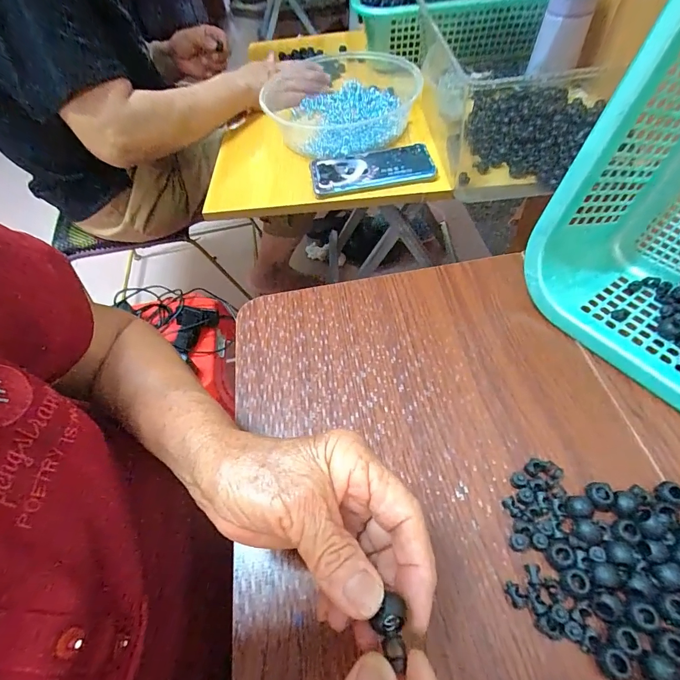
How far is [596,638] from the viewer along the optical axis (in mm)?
201

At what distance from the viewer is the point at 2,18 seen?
1.588ft

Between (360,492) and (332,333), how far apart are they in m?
0.182

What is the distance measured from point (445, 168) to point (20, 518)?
1.815ft

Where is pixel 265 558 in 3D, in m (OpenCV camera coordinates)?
(-0.048, 0.140, 0.241)

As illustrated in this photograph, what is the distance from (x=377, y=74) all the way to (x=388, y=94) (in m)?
0.139

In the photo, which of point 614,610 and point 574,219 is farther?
point 574,219

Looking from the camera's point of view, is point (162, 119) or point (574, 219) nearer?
point (574, 219)

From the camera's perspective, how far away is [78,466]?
0.696 ft

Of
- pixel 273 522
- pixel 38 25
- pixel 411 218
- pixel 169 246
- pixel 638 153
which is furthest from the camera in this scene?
pixel 169 246

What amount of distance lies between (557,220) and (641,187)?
0.092m

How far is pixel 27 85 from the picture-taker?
21.33 inches

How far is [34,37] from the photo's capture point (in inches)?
19.57

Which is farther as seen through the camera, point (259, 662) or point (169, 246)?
point (169, 246)

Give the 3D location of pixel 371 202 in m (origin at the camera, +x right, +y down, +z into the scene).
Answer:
(0.043, -0.187, 0.507)

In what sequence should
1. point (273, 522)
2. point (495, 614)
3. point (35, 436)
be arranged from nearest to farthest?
1. point (273, 522)
2. point (35, 436)
3. point (495, 614)

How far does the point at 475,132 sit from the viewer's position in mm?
547

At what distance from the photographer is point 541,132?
55.0 cm

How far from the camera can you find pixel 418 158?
52.4 centimetres

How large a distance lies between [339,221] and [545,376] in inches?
37.86

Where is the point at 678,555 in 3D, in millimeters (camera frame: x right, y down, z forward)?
(195, 124, 215)

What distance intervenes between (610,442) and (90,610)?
34.6cm

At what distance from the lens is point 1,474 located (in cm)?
18.5
